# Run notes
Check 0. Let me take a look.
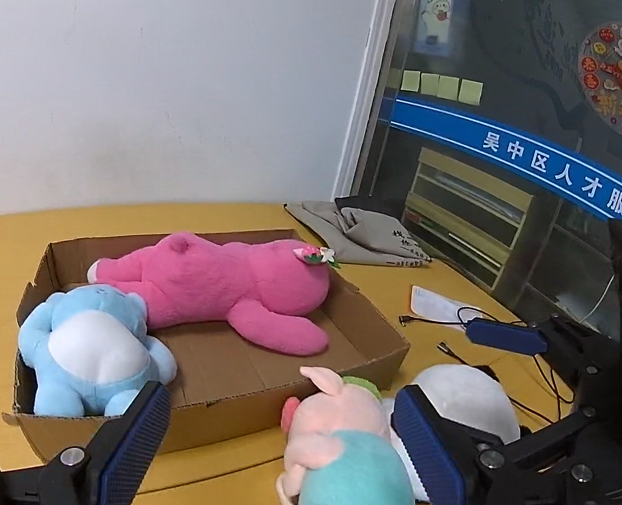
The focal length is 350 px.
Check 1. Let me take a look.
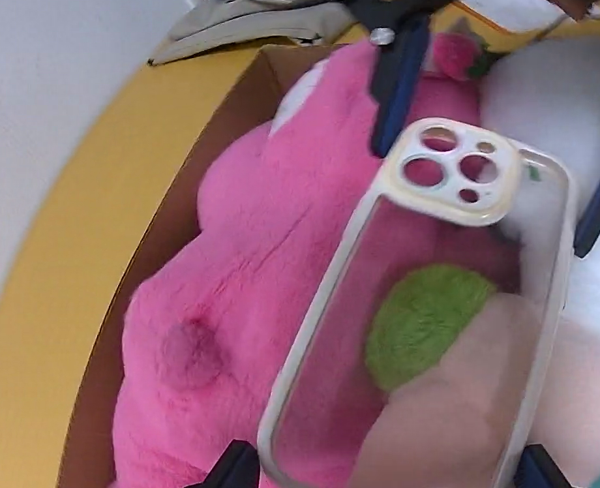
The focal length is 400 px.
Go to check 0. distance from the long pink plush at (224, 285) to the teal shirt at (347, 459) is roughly 275 millimetres
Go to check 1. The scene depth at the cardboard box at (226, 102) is 285 millimetres.
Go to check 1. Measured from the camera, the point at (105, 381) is 212 millimetres away.
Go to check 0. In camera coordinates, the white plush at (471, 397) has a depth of 293 millimetres.
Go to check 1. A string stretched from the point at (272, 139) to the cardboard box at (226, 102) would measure 95 millimetres.
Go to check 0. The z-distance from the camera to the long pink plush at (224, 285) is 429 millimetres.
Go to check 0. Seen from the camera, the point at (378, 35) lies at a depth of 957 millimetres.
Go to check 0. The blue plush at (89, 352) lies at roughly 246 millimetres from the camera.
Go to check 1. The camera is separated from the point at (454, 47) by 166 millimetres.
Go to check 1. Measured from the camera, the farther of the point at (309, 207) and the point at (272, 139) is the point at (272, 139).
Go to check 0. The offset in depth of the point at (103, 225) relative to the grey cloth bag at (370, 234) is -185 millimetres.
